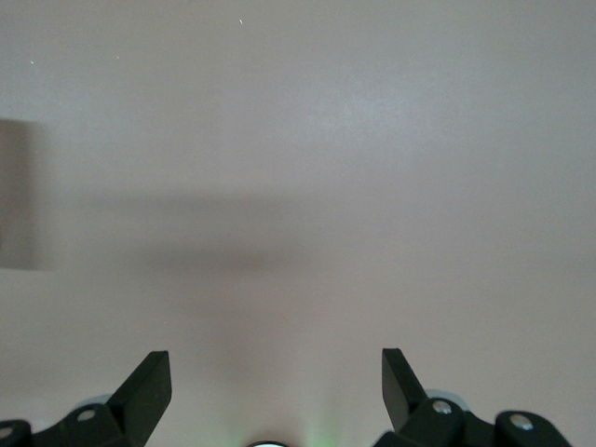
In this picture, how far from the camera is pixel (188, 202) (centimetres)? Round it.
60 cm
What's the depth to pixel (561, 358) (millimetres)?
638 mm
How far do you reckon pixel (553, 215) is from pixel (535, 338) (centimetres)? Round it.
22 cm
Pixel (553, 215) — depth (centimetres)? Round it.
58 cm
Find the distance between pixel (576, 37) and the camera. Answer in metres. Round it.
0.53 m
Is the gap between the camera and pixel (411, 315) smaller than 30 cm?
Nope
